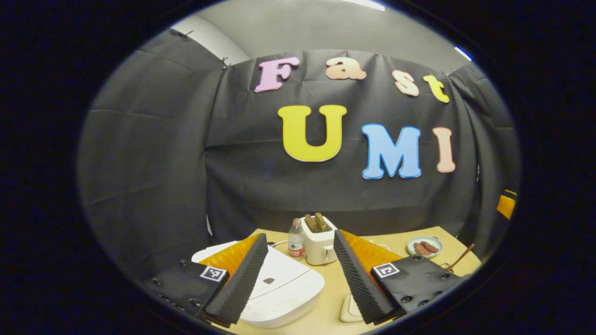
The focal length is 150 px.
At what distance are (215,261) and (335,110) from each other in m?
0.81

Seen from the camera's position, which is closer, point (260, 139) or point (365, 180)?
point (365, 180)

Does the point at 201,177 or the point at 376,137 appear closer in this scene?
the point at 376,137

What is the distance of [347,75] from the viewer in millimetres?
692

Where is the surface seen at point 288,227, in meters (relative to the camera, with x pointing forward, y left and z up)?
(0.797, 0.058, -0.375)

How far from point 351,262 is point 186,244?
984 mm

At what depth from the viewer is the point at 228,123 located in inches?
33.74

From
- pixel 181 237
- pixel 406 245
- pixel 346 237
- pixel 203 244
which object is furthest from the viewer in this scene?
pixel 203 244

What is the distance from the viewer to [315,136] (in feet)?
2.47

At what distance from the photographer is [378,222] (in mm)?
685

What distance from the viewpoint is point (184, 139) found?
2.247 ft

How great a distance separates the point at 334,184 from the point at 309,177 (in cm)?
13.3

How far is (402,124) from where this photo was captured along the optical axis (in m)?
0.64

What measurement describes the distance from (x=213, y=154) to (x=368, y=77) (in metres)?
1.13

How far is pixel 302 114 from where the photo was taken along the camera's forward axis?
74.8cm

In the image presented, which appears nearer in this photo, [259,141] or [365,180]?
[365,180]

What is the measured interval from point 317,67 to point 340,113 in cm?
43.8

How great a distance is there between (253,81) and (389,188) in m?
1.16

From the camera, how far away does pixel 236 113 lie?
2.792ft

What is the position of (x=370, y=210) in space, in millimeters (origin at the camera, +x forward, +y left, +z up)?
(691, -377, -242)

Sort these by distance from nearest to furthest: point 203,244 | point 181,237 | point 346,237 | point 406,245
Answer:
point 346,237
point 406,245
point 181,237
point 203,244

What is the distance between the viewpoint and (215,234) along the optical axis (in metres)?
0.87

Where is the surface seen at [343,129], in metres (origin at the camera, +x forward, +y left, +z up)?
(0.715, -0.230, 0.238)
